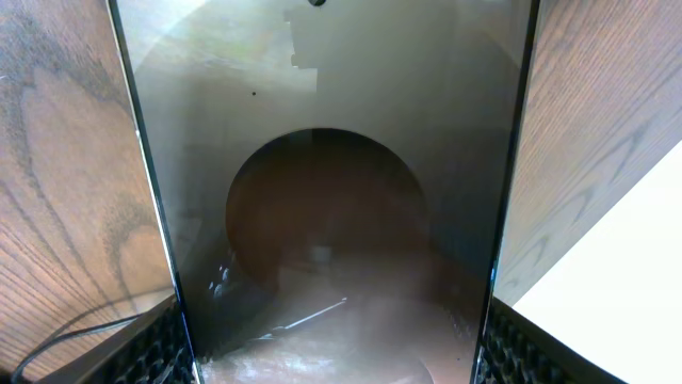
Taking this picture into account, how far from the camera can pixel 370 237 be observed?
0.078m

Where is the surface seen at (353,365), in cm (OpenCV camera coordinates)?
(0.3, 4.6, 9.2)

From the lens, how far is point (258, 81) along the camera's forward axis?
0.226 ft

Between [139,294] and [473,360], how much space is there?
0.295 m

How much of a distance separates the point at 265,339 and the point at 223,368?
0.016m

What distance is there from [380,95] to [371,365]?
0.069 metres

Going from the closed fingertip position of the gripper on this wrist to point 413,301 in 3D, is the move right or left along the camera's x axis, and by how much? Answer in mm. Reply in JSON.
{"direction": "right", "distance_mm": 18}

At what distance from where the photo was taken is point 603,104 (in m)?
0.297

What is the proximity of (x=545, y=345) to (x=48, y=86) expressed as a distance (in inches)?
8.11

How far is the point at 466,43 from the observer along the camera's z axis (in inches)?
2.53

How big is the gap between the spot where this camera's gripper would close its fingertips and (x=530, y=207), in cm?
38.4

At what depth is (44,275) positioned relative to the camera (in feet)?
0.786

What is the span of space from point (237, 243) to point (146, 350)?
27 mm

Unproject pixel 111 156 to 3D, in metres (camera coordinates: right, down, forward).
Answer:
(-0.127, -0.020, 0.188)

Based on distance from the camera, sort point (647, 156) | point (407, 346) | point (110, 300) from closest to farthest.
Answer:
1. point (407, 346)
2. point (110, 300)
3. point (647, 156)

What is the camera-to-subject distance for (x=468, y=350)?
0.087 m

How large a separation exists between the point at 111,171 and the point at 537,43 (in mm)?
273

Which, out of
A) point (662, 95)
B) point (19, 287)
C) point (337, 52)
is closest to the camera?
point (337, 52)

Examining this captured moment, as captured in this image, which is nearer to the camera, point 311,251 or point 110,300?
point 311,251

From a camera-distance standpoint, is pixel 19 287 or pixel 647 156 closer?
pixel 19 287

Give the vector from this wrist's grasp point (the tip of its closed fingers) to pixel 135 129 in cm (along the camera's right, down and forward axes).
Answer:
(-10.8, -6.7, 8.6)

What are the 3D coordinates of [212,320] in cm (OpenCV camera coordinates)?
(-3.4, 3.3, 8.9)

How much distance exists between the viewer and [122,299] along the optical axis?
0.950 ft

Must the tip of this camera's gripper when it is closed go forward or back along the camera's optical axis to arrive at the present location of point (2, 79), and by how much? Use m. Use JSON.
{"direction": "forward", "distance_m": 0.050}

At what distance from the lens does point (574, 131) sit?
1.036 ft

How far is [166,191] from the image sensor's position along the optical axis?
78mm
